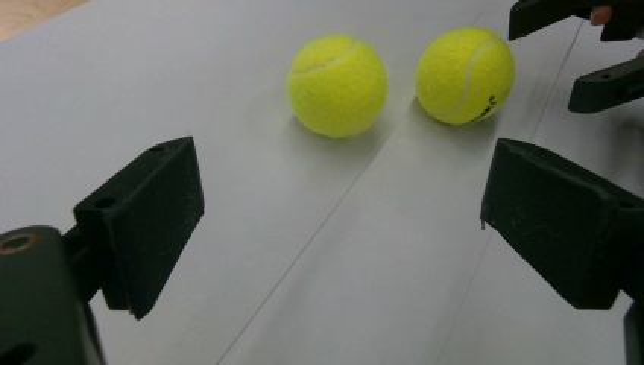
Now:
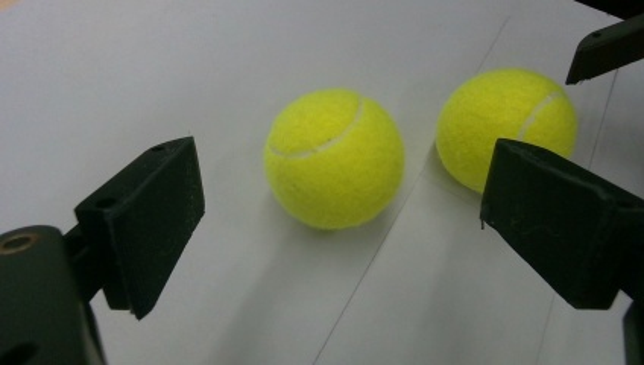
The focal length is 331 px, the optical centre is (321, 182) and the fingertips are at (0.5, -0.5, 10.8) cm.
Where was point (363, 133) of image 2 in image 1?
[357, 55]
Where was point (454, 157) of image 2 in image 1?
[426, 91]
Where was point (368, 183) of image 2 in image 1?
[359, 88]
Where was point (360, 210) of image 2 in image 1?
[355, 111]
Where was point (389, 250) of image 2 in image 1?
[378, 161]
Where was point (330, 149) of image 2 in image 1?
[334, 64]
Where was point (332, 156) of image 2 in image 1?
[335, 68]
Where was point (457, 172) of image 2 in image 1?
[428, 103]
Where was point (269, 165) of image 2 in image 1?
[291, 83]
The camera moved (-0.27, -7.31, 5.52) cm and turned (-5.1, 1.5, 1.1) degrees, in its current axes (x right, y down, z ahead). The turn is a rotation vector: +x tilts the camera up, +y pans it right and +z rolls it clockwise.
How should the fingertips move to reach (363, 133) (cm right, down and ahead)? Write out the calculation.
Match in image 1: (357, 55)
Lens distortion: small
Without the rotation = (357, 55) rotated by (5.1, -1.5, -1.1) degrees = (347, 20)
Disparity in y = 20 − 133 = -113 px
Pixels from centre = 20 − 182 = -162 px
Depth = (focal length × move down − pixels from centre × move ahead) ÷ disparity = (331 × (-7.31) − (-162) × 5.52) ÷ (-113) = (-2419.61 − (-894.24)) ÷ (-113) = -1525.37 ÷ (-113) = 13.5 cm
Right of the camera = (x − centre x) × depth ÷ focal length = (363 − 321) × 13.5 ÷ 331 = 1.7 cm
Down from the camera = (y − centre y) × depth ÷ focal length = (133 − 182) × 13.5 ÷ 331 = -2.0 cm
From the fingertips = (right, down, depth) − fingertips = (1.7, -2.0, 13.5) − (0.5, -0.5, 10.8) = (1.2, -1.5, 2.7) cm
Would closing now pinch that exact spot? no
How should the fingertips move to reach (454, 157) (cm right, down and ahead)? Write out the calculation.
Match in image 1: (426, 91)
Lens distortion: small
Without the rotation = (426, 91) rotated by (5.1, -1.5, -1.1) degrees = (417, 57)
Disparity in y = 57 − 157 = -100 px
Pixels from centre = 57 − 182 = -125 px
Depth = (focal length × move down − pixels from centre × move ahead) ÷ disparity = (331 × (-7.31) − (-125) × 5.52) ÷ (-100) = (-2419.61 − (-690)) ÷ (-100) = -1729.61 ÷ (-100) = 17.3 cm
Right of the camera = (x − centre x) × depth ÷ focal length = (454 − 321) × 17.3 ÷ 331 = 7.0 cm
Down from the camera = (y − centre y) × depth ÷ focal length = (157 − 182) × 17.3 ÷ 331 = -1.3 cm
From the fingertips = (right, down, depth) − fingertips = (7.0, -1.3, 17.3) − (0.5, -0.5, 10.8) = (6.5, -0.8, 6.5) cm
Would closing now pinch that exact spot? no
